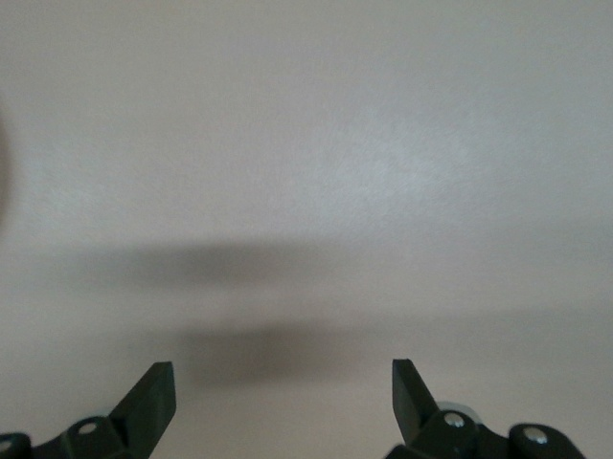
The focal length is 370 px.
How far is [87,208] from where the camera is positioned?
0.827 feet

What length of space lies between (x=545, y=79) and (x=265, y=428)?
307 millimetres

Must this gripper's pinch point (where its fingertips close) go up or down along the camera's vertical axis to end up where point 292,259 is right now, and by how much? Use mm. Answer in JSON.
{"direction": "up", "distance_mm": 40}

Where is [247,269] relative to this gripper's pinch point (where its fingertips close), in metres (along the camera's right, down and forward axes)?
(-0.031, -0.034, 0.090)

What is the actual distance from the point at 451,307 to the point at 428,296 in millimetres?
18

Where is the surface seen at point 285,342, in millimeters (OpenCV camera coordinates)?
(-16, 78, 257)

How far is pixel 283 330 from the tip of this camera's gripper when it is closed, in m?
0.093

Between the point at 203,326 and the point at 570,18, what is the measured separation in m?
0.322

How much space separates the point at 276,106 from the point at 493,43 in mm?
151

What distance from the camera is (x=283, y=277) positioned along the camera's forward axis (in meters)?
0.254

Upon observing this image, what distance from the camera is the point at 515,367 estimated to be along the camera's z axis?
25.7 cm

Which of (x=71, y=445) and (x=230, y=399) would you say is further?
(x=230, y=399)

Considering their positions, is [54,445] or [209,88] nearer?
[54,445]

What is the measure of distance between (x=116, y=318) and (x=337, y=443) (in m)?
0.178

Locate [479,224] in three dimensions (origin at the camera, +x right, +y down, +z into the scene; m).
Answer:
(0.116, -0.005, 0.251)

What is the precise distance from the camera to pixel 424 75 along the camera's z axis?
0.246 metres

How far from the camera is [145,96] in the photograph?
24.8 cm

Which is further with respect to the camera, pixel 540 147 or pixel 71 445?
pixel 540 147

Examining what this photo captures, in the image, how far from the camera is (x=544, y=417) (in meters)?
0.259

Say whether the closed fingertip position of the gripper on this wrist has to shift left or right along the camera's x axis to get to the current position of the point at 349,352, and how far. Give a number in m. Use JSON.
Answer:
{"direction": "right", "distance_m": 0.039}

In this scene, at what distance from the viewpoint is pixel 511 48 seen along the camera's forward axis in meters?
0.245

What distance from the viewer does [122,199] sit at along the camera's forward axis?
0.252 metres

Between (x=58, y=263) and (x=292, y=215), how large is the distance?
165 millimetres

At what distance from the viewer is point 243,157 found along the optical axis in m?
0.250

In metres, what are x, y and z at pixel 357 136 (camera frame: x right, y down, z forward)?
(0.033, -0.064, 0.248)
